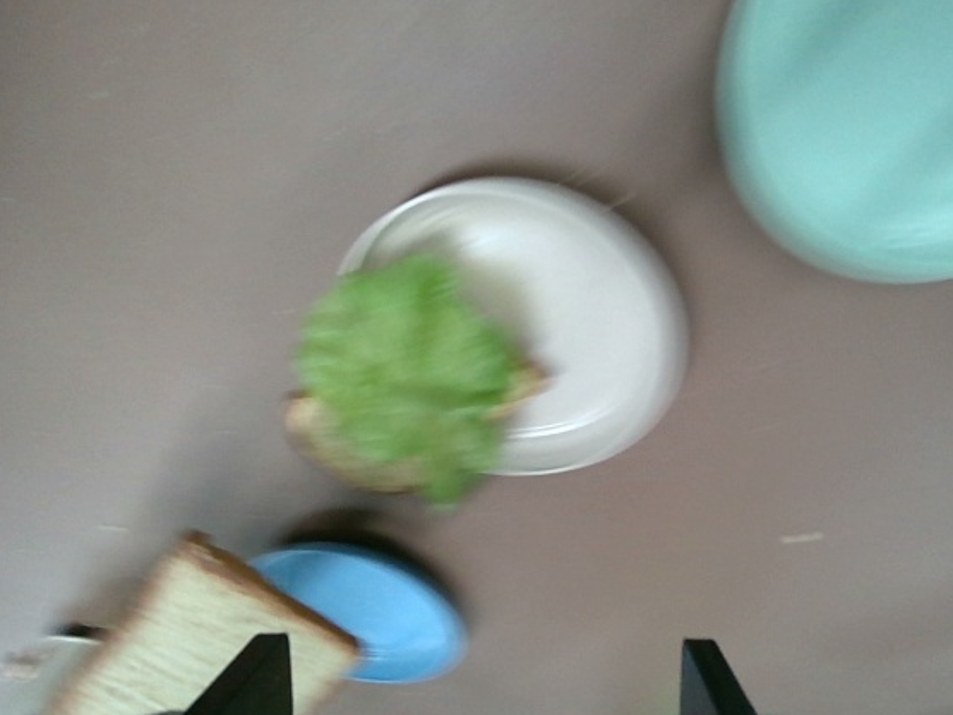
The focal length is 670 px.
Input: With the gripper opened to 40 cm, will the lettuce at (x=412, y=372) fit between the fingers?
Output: yep
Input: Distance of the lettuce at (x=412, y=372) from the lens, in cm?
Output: about 37.4 cm
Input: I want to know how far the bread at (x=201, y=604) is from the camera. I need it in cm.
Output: about 41.1 cm
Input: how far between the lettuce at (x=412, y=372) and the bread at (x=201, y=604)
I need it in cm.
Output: about 20.3 cm
